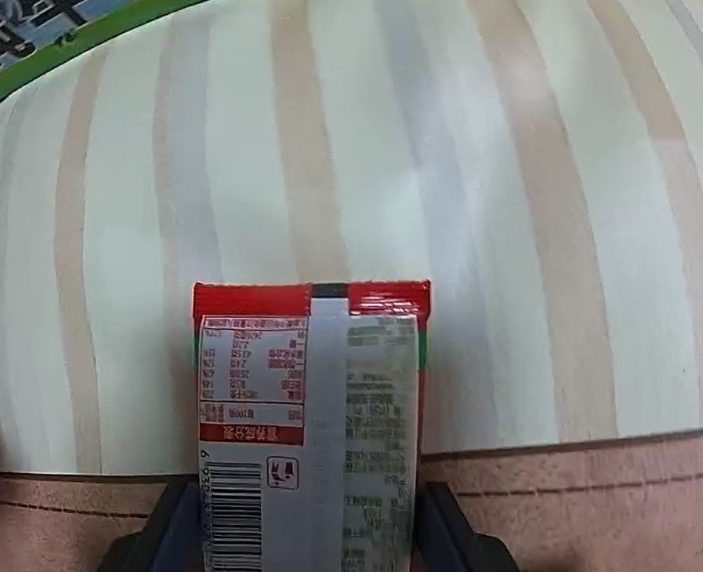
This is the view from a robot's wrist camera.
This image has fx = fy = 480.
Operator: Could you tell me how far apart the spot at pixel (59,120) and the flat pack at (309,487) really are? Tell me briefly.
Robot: roughly 173 millimetres
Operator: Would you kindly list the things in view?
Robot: There is a printed packet, a pair of dark gripper jaws, a pale striped surface, a brownish surface with a dark line, and part of a green-edged blue item.
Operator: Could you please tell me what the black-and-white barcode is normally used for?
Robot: Scanning to identify a product.
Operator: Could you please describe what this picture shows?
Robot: A gripper's dark jaws are at the sides of a small packet with red ends and printed Chinese text, in front of a pale surface with beige and grey stripes.
